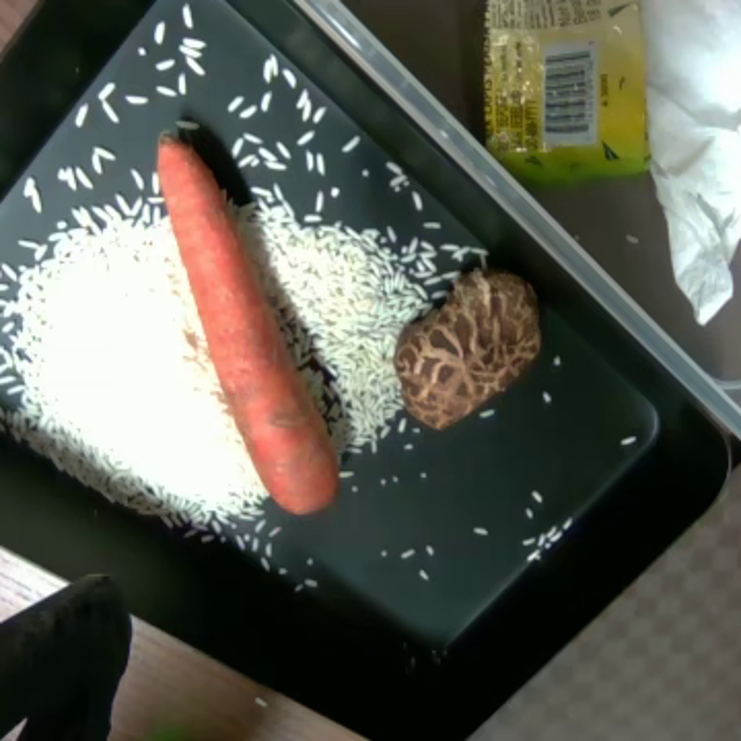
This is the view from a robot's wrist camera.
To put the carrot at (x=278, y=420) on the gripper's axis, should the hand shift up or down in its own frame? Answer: down
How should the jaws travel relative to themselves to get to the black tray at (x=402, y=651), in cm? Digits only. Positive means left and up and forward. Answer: 1.9, -18.0, 15.0
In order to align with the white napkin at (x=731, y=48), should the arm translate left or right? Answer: right
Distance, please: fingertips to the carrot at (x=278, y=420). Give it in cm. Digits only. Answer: 14.6
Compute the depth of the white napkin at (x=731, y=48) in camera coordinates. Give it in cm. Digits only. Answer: 21.7
